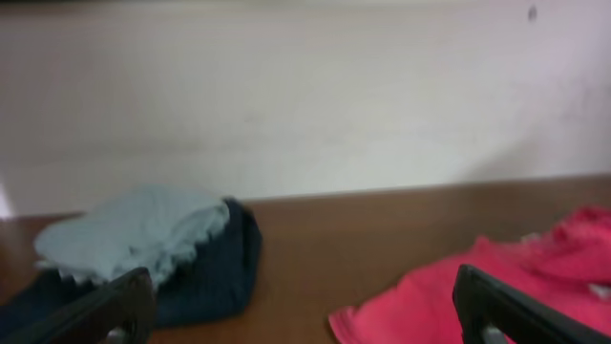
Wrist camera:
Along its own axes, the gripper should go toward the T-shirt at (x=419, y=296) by 12.9cm right and 20.7cm down.
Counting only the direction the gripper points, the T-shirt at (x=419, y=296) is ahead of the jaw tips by 18.1cm.
